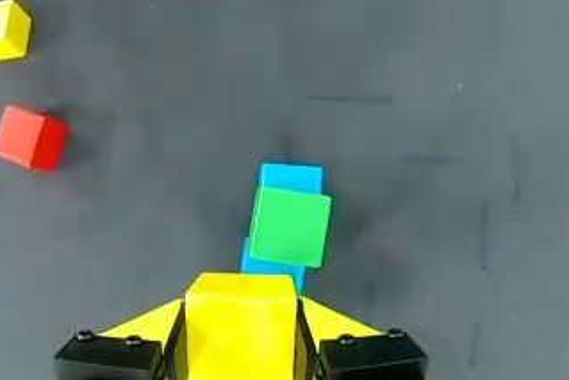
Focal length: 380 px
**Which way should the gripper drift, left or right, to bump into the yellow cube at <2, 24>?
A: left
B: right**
A

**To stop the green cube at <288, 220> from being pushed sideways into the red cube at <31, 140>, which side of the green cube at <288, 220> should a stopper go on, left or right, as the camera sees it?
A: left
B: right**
A

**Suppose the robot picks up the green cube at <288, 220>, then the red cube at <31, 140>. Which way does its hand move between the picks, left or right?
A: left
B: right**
A

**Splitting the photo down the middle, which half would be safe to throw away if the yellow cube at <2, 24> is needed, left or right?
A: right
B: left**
A

